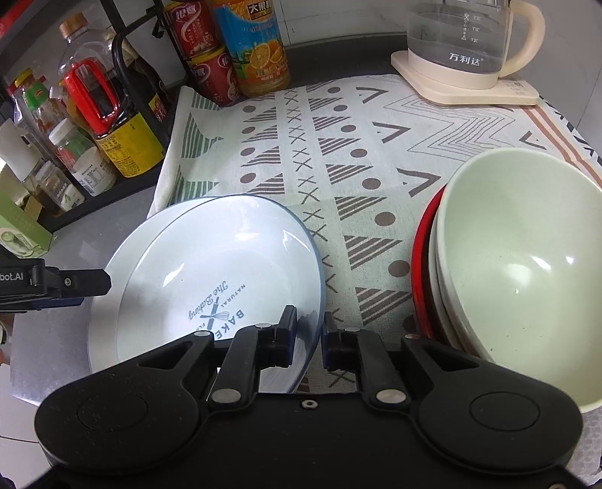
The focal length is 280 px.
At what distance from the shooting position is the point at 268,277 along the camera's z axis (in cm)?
18.1

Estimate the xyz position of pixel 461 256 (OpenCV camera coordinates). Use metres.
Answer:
(0.090, 0.005, 0.149)

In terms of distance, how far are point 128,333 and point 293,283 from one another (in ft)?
0.444

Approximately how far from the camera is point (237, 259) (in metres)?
0.193

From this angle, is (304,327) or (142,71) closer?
(304,327)

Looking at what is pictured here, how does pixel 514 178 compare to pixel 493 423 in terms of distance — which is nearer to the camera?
pixel 493 423

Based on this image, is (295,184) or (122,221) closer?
(295,184)

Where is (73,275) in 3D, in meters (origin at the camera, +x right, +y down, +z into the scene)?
(-0.158, 0.019, 0.139)

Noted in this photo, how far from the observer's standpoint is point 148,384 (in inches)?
2.13

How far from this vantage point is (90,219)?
13.09 inches

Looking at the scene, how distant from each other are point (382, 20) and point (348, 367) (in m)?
0.523

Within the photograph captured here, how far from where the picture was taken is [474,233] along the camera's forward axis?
14.9 centimetres

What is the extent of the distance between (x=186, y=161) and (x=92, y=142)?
168 mm

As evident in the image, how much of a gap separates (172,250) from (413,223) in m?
0.201

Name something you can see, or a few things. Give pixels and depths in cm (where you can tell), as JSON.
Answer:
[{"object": "patterned cloth", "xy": [357, 150], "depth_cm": 29.0}, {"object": "juice bottle", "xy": [256, 49], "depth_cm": 30.6}, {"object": "green box", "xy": [22, 233]}]

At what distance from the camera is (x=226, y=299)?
0.185 m

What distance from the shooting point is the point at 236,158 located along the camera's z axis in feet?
1.038

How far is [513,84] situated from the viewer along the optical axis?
11.52 inches
